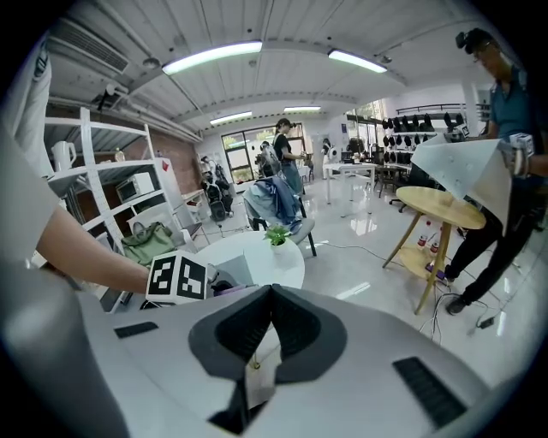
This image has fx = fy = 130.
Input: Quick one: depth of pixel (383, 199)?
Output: 219.7 cm
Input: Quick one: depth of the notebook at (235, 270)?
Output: 39.7 cm
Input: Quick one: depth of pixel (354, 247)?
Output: 129.3 cm
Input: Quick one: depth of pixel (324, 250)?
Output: 136.9 cm
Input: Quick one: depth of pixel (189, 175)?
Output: 351.2 cm
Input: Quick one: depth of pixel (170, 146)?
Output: 260.2 cm
